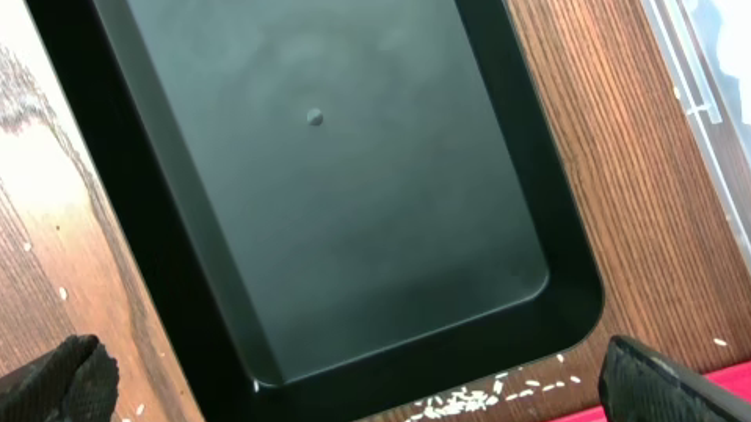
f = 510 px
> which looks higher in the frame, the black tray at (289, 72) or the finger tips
the black tray at (289, 72)
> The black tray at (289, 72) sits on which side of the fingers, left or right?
left
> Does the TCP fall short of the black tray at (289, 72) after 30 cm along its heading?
no
